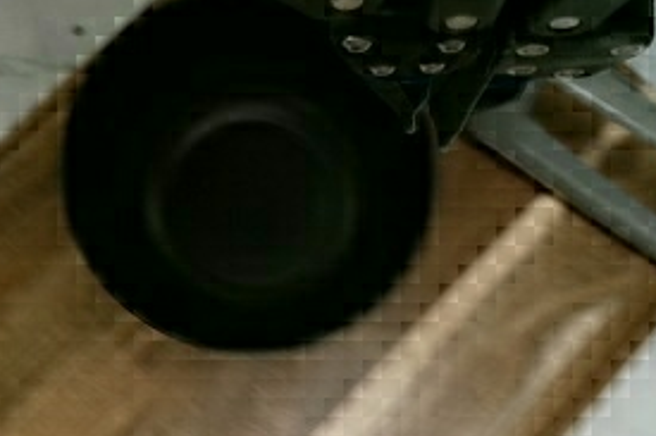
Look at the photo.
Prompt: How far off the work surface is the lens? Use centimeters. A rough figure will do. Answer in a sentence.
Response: The camera is at 40 cm.

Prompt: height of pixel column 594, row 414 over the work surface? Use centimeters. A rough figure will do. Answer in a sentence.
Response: Its height is 0 cm.

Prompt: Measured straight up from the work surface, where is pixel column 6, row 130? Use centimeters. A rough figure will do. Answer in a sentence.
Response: Its height is 0 cm.

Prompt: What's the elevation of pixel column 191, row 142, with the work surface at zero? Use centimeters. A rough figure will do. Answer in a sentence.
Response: Its height is 2 cm.

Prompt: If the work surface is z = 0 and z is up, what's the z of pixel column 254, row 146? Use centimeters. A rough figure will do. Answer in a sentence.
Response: Its height is 2 cm.

